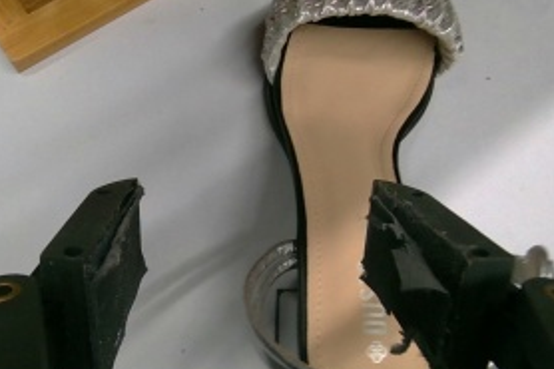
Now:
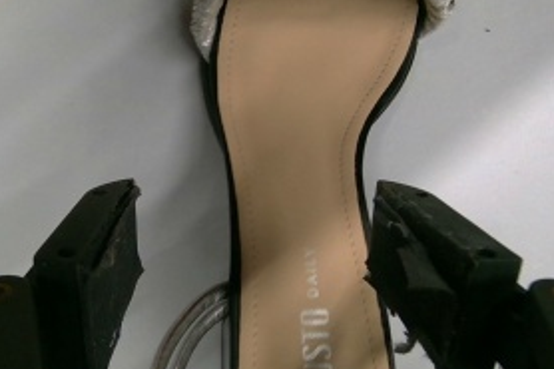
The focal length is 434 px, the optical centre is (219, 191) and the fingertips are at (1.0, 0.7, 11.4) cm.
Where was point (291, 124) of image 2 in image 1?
[340, 132]
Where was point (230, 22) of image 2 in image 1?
[291, 55]
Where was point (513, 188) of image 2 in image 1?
[519, 203]
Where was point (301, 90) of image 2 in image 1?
[347, 109]
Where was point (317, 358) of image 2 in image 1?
[373, 301]
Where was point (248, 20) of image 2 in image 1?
[305, 55]
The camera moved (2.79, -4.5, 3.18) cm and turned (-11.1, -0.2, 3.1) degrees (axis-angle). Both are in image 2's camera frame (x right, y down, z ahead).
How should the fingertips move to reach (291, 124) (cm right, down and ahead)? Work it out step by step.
In image 1: (340, 132)
Lens distortion: small
Without the rotation = (340, 132) rotated by (11.1, 0.2, -3.1) degrees = (342, 36)
Shift in y = 36 - 124 = -88 px
Pixels from centre = 36 - 191 = -155 px
Depth = (focal length * move down - pixels from centre * move ahead) / shift = (434 * (-4.5) - (-155) * 3.18) / (-88) = (-1953 - (-492.9)) / (-88) = -1460.1 / (-88) = 16.6 cm
Right of the camera = (x - centre x) * depth / focal length = (291 - 219) * 16.6 / 434 = 2.8 cm
Down from the camera = (y - centre y) * depth / focal length = (124 - 191) * 16.6 / 434 = -2.6 cm
Offset = (right, down, depth) - fingertips = (2.8, -2.6, 16.6) - (1.0, 0.7, 11.4) = (1.8, -3.3, 5.2) cm
Between the fingers? no
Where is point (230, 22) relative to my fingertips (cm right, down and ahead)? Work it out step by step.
In image 1: (291, 55)
Lens distortion: small
Without the rotation = (291, 55) rotated by (11.1, 0.2, -3.1) degrees = (288, -49)
Shift in y = -49 - 22 = -71 px
Pixels from centre = -49 - 191 = -240 px
Depth = (focal length * move down - pixels from centre * move ahead) / shift = (434 * (-4.5) - (-240) * 3.18) / (-71) = (-1953 - (-763.2)) / (-71) = -1189.8 / (-71) = 16.8 cm
Right of the camera = (x - centre x) * depth / focal length = (230 - 219) * 16.8 / 434 = 0.4 cm
Down from the camera = (y - centre y) * depth / focal length = (22 - 191) * 16.8 / 434 = -6.5 cm
Offset = (right, down, depth) - fingertips = (0.4, -6.5, 16.8) - (1.0, 0.7, 11.4) = (-0.6, -7.2, 5.4) cm
Between the fingers? no
